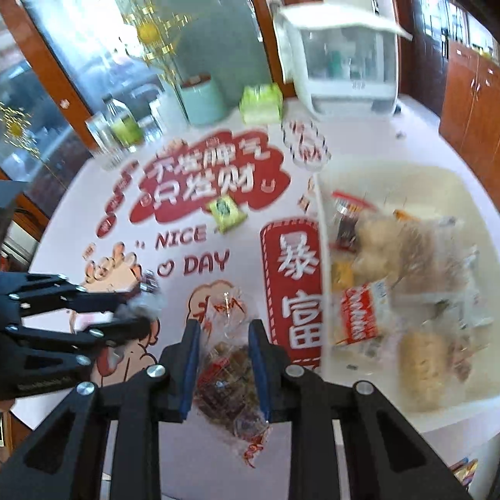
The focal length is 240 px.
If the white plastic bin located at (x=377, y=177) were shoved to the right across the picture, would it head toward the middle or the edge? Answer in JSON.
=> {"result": "the edge"}
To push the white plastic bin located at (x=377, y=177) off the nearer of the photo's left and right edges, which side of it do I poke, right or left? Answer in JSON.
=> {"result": "left"}
